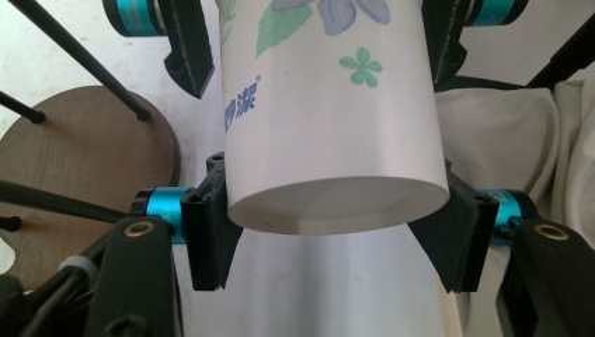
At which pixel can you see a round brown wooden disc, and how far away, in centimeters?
(83, 153), 17.9 cm
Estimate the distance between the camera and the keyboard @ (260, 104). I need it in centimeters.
The camera can't see the keyboard from here.
